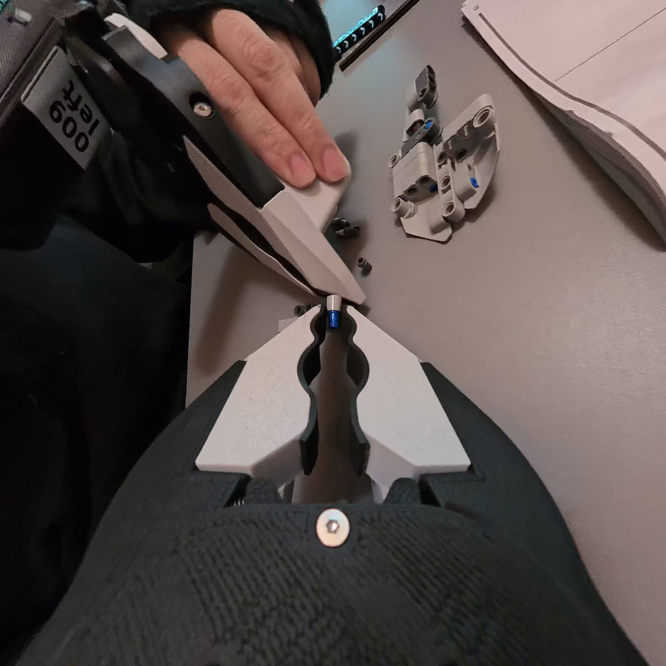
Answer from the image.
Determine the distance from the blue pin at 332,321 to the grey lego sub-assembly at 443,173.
Approx. 0.091 m.
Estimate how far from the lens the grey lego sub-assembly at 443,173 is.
Approx. 0.138 m.
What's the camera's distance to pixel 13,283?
Approx. 0.205 m.
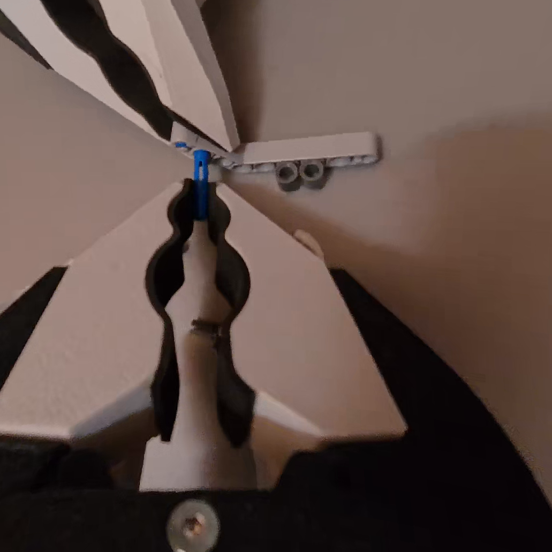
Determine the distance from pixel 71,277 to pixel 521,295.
Approx. 0.125 m.
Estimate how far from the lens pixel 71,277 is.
Approx. 0.087 m.
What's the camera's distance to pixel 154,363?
Approx. 0.073 m.
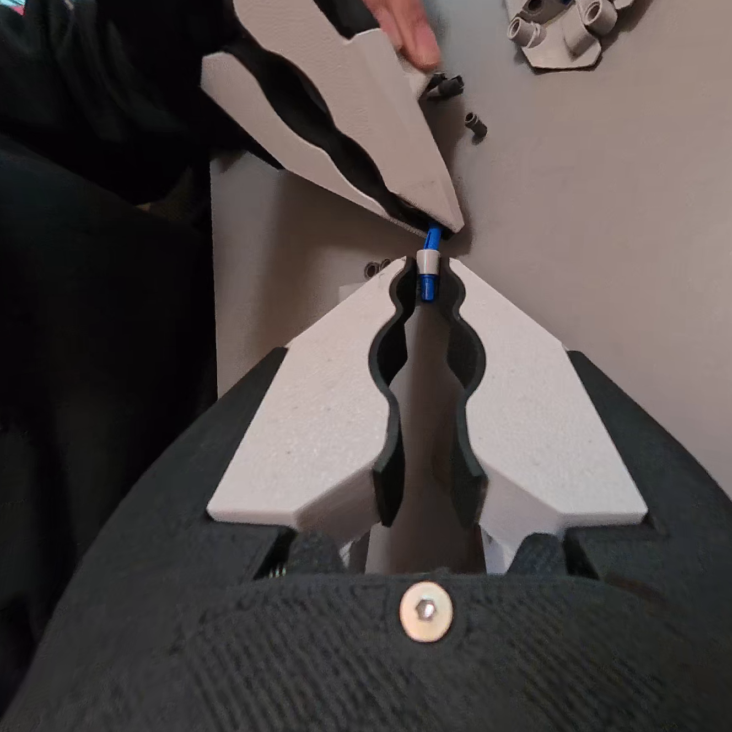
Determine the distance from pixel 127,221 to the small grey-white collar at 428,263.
Approx. 0.245 m.
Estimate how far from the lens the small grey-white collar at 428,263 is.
Approx. 0.136 m.
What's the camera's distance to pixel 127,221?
Approx. 0.300 m.
